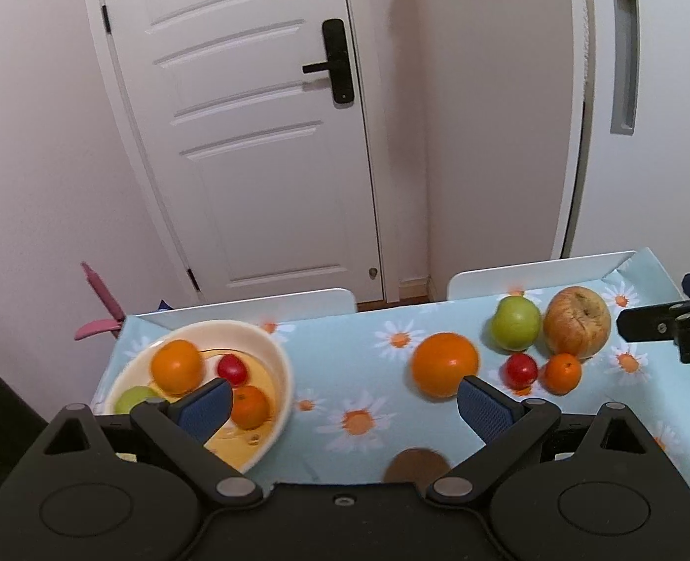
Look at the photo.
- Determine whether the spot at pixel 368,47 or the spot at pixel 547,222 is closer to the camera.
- The spot at pixel 547,222.
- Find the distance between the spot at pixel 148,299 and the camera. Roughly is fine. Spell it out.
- Forty-six inches.
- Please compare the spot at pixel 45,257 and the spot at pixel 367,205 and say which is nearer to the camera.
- The spot at pixel 45,257.
